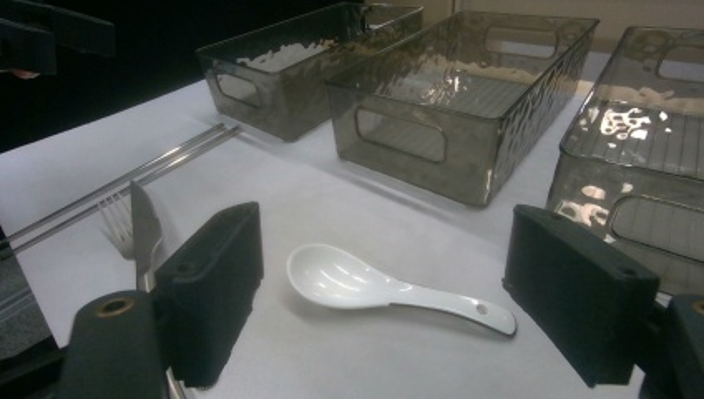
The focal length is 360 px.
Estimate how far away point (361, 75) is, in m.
0.340
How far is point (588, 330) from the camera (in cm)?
6.9
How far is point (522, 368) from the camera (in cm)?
18.4
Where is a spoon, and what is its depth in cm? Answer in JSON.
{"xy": [332, 278], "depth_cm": 22.5}
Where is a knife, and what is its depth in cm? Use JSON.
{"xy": [145, 220], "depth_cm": 28.2}
